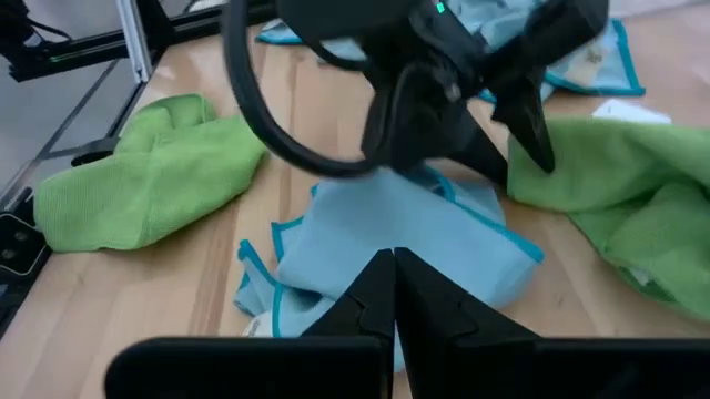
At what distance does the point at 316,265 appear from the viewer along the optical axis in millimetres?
196

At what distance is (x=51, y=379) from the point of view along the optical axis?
9.73 inches

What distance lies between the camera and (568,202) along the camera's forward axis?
0.25 m

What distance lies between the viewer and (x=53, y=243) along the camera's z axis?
322mm

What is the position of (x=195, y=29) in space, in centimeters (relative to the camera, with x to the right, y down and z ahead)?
(-26.2, -28.3, 58.7)

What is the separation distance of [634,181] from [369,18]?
0.629ft

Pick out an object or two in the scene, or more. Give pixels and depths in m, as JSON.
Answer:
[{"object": "blue towel", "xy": [399, 237], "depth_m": 0.220}]

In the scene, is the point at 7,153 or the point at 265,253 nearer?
the point at 265,253

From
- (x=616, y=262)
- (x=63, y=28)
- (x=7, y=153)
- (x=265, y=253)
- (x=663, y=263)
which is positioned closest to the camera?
(x=663, y=263)

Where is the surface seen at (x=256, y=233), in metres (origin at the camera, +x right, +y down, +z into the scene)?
(-0.082, 0.026, 0.298)

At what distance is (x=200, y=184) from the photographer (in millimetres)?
314

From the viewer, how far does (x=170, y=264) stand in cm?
29.4

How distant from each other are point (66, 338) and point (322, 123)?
282 millimetres

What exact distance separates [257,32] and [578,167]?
0.50m

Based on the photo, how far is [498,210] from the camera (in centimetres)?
26.0

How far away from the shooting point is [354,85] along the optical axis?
413mm

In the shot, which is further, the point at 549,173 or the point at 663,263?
the point at 549,173

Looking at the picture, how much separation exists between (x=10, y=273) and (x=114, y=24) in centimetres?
53.3
